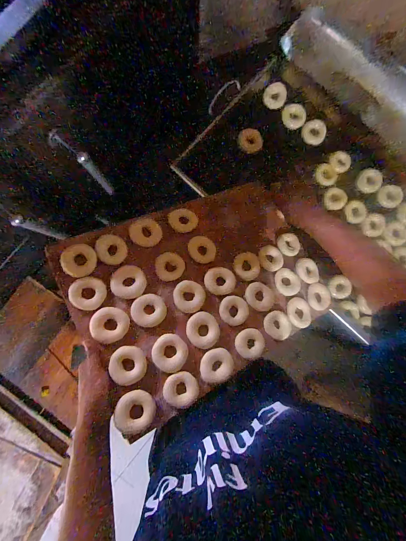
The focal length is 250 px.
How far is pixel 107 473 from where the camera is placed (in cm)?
43.5

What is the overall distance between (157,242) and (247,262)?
22.9 centimetres

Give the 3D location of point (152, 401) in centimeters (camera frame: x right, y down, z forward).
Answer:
(-9.7, 25.0, 48.4)

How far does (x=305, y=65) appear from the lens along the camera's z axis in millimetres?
751

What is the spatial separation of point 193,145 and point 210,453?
70.7 cm

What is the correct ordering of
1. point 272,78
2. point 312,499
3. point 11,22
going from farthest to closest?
1. point 272,78
2. point 11,22
3. point 312,499

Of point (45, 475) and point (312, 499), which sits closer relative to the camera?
point (312, 499)

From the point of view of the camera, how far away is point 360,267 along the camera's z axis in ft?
2.49

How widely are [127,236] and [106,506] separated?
1.614ft

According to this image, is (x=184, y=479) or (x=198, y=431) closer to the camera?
(x=184, y=479)

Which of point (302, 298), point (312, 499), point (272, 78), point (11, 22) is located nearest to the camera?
point (312, 499)

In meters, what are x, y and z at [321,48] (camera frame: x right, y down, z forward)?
(0.333, -0.628, 0.717)

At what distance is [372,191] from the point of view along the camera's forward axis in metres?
0.79

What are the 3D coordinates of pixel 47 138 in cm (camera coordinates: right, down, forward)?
(-31.6, -26.8, 51.7)

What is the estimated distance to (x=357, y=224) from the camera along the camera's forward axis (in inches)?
31.53

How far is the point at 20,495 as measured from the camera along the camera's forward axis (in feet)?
2.47

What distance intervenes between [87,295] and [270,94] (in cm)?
80.2

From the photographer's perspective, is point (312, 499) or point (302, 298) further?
point (302, 298)

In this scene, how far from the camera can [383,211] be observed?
80.2 centimetres

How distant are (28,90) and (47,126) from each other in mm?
61

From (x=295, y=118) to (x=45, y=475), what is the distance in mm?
1364

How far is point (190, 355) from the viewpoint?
0.53 meters

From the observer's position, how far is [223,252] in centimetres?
63.1
